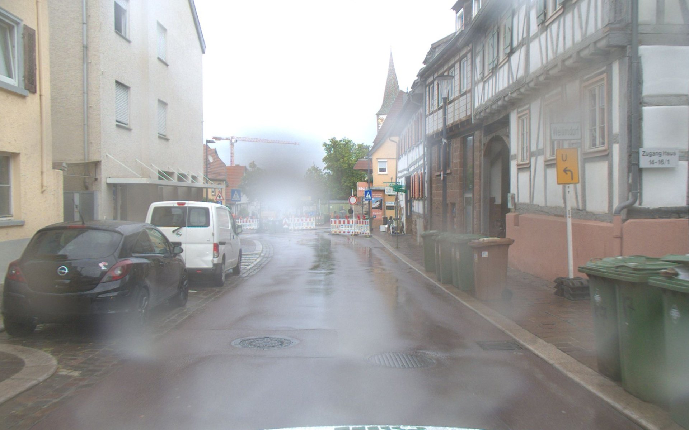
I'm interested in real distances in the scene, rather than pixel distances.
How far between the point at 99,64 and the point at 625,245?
14.9m

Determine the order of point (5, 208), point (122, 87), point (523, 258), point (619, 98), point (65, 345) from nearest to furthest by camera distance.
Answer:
point (65, 345) → point (619, 98) → point (5, 208) → point (523, 258) → point (122, 87)

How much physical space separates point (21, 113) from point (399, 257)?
13136mm

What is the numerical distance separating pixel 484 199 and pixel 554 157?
6828 mm

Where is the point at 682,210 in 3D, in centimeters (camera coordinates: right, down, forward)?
(543, -2, 947)

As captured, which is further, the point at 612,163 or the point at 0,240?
the point at 0,240

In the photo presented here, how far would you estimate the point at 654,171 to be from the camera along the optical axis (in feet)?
31.1

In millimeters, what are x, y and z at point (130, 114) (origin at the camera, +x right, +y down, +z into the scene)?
(-7453, -3146, 19672)

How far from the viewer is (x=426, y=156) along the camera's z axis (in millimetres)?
27447

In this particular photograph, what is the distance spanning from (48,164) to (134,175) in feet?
19.6

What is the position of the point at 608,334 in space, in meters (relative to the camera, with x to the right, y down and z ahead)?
(2.44, 1.11, 5.47)

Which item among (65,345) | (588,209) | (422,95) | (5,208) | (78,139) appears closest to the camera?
(65,345)

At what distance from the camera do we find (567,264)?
1199 cm

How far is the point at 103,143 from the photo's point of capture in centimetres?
1730

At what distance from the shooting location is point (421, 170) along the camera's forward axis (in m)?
29.7

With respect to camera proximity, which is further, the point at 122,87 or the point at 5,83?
the point at 122,87

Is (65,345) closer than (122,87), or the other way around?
(65,345)

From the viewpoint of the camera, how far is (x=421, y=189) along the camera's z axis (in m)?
28.4

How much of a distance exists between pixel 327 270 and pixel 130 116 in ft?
70.2

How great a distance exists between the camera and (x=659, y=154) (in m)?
9.33

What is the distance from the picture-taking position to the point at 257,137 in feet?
114

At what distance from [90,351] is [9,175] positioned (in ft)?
25.1

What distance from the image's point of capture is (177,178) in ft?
79.7
